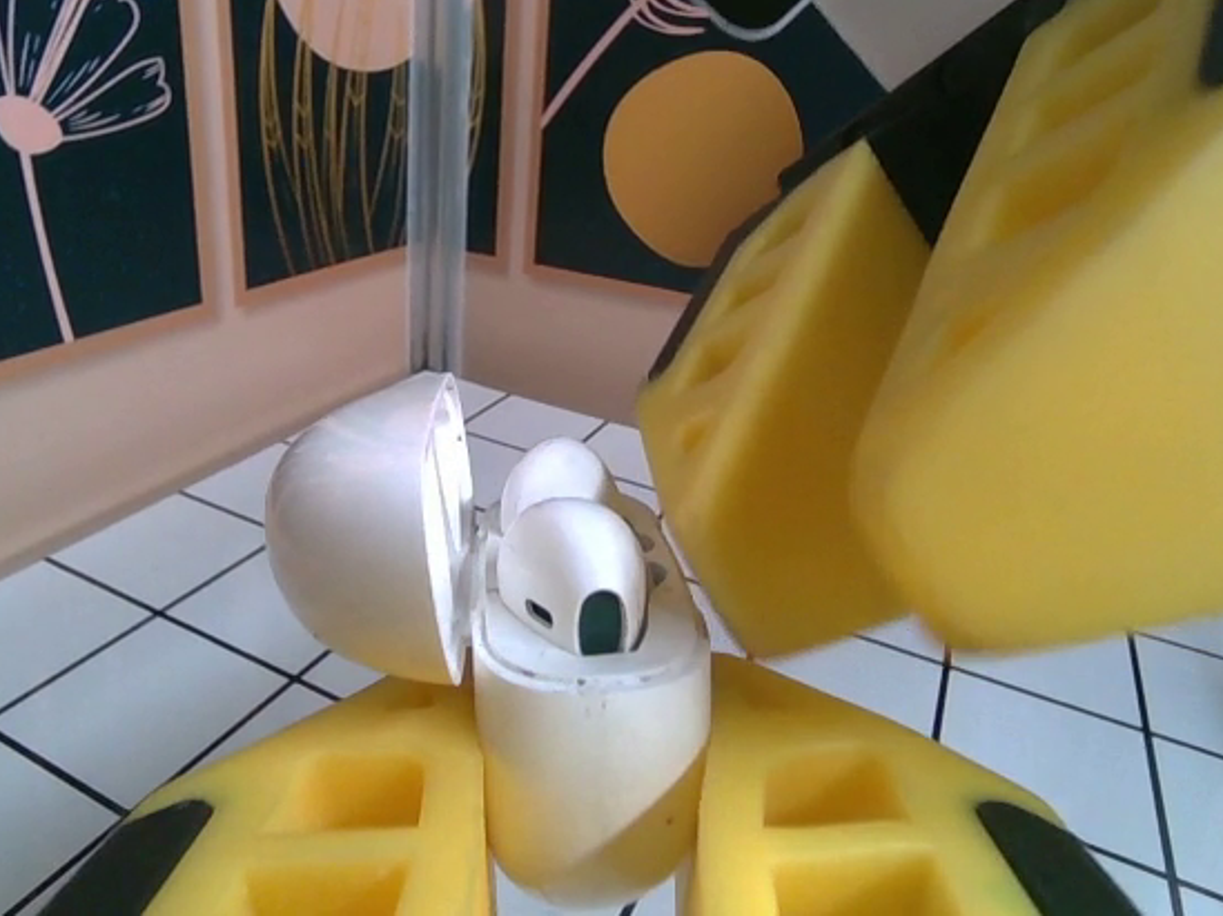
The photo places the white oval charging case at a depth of 2.7 inches.
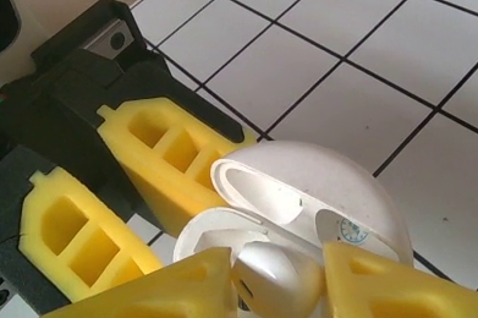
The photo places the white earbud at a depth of 3.2 inches.
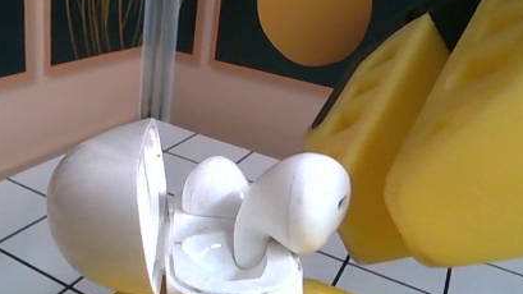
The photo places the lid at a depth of 2.9 inches.
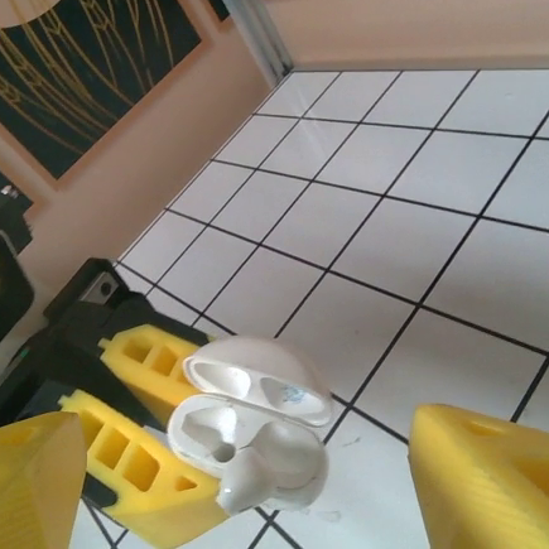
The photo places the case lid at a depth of 5.6 inches.
